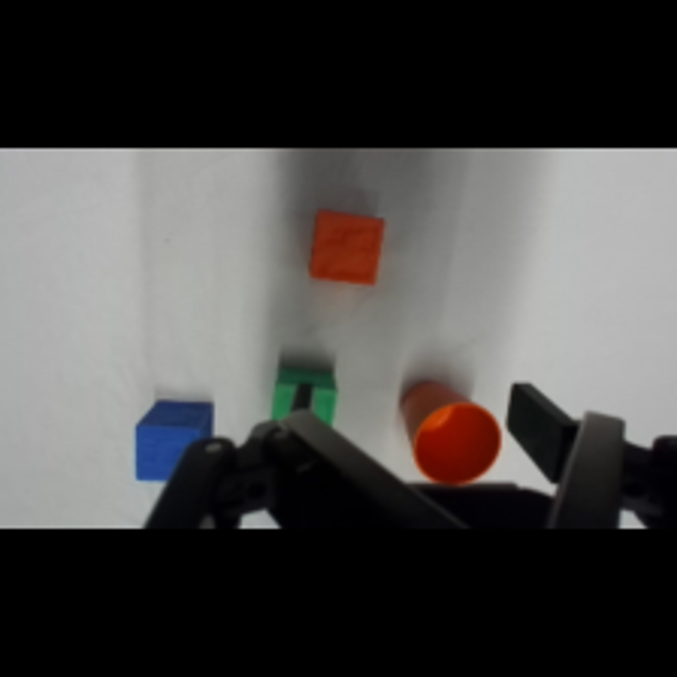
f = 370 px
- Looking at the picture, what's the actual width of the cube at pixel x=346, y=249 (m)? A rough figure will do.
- 0.05 m.
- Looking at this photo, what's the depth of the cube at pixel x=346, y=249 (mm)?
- 297 mm.
